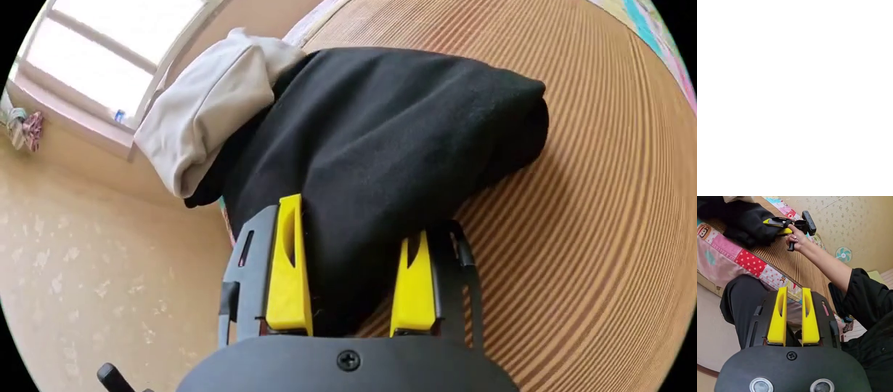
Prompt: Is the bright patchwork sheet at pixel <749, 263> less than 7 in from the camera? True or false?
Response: False.

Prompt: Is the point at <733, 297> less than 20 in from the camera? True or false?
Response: True.

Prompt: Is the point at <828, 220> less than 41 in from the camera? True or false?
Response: False.

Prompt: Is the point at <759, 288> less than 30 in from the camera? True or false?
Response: True.

